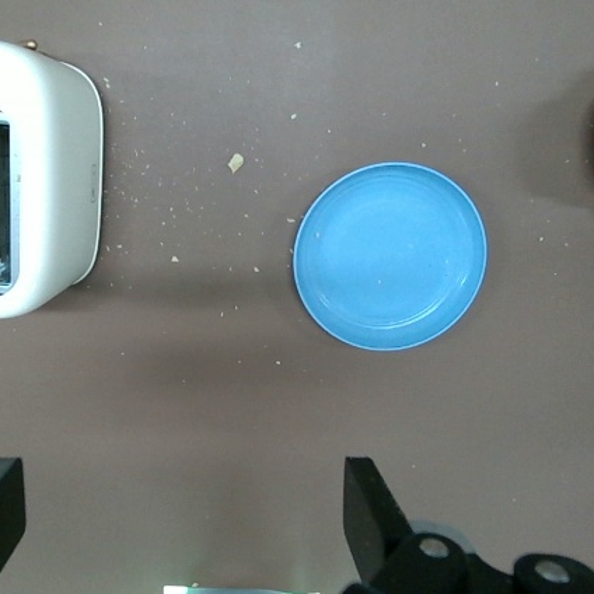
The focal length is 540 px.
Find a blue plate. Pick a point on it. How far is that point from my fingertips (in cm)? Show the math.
Where the fingertips would meet: pixel (186, 469), depth ≈ 16.4 cm
Blue plate: pixel (391, 240), depth ≈ 57.1 cm
Ahead = object depth − fingertip depth = 57.1 − 16.4 = 40.7 cm
Right of the fingertips ≈ 19.1 cm
Down from the fingertips ≈ -8.7 cm
Distance = √(ahead² + right² + down²) = √(40.7² + 19.1² + (-8.7)²) = 45.8 cm
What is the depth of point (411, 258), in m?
0.57
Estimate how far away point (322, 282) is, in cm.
58.1
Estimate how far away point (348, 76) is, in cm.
54.3
